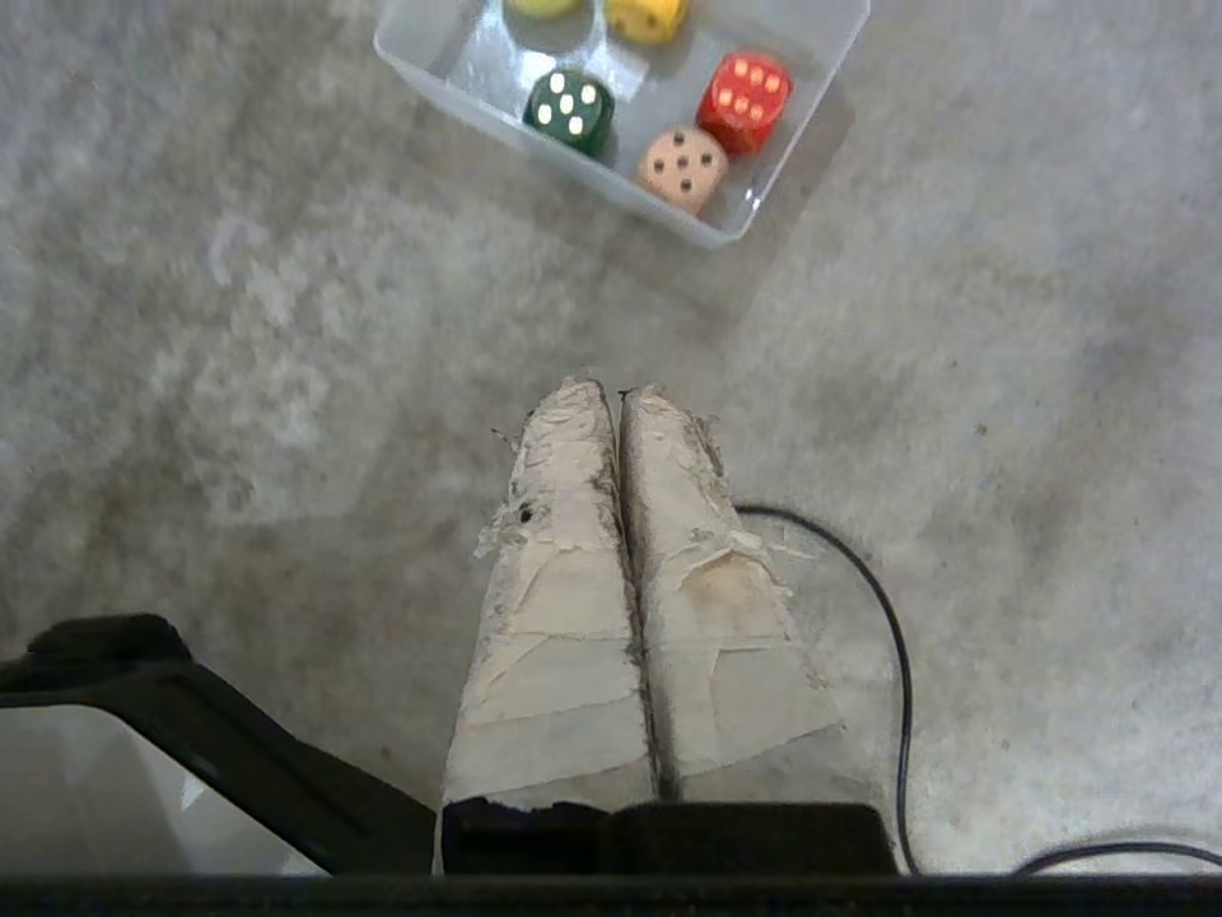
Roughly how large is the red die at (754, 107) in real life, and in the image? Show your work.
Physical span ≈ 4.9 cm
Edge pixels: (711, 84), (778, 120)
Span in pixels = √((778 - 711)² + (120 - 84)²) = 76 px
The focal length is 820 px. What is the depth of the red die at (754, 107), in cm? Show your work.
Distance = focal length · physical span / span in pixels = 820 · 4.9 / 76 = 52.9 cm
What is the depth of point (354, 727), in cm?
59.3
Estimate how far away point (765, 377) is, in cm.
57.1
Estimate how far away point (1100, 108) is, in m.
0.558
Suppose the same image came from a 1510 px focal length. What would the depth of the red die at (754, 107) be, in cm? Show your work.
Distance = focal length · physical span / span in pixels = 1510 · 4.9 / 76 = 97.4 cm
